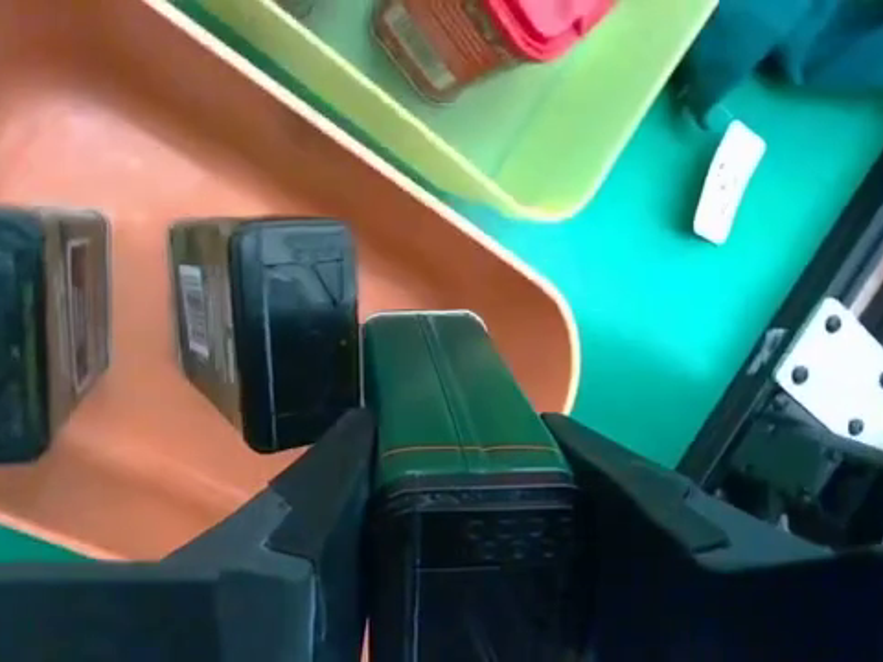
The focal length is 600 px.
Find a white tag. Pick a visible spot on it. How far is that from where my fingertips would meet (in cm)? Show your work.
Where the fingertips would meet: at (462, 435), depth ≈ 10.9 cm
White tag: at (722, 179), depth ≈ 27.4 cm
Forward = object depth - fingertip depth = 27.4 - 10.9 = 16.5 cm
Right of the fingertips ≈ 13.6 cm
Down from the fingertips ≈ -9.0 cm
Distance = sqrt(forward^2 + right^2 + down^2) = sqrt(16.5^2 + 13.6^2 + (-9.0)^2) = 23.2 cm
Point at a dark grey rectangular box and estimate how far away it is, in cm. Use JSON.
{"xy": [300, 331], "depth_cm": 13.2}
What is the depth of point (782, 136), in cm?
28.7
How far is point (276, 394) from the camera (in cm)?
13.2
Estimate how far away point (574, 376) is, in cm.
17.9
